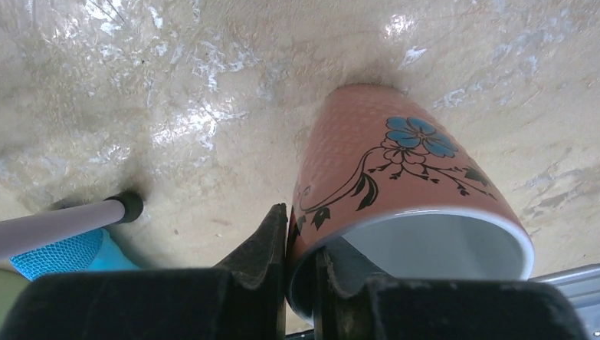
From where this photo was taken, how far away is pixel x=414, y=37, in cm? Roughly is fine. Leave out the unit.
16

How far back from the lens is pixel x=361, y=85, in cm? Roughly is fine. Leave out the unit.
17

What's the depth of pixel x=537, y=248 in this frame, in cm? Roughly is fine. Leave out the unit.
27

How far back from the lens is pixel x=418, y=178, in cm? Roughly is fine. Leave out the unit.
10

